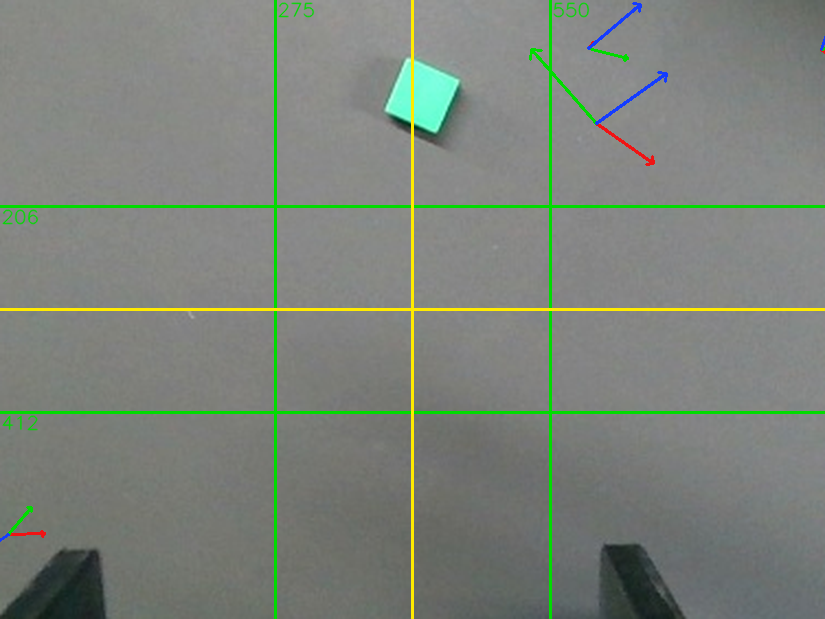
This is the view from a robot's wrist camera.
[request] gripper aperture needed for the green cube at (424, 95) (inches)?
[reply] 1.5 in
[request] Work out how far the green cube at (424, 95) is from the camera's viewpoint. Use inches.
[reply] 20.9 in
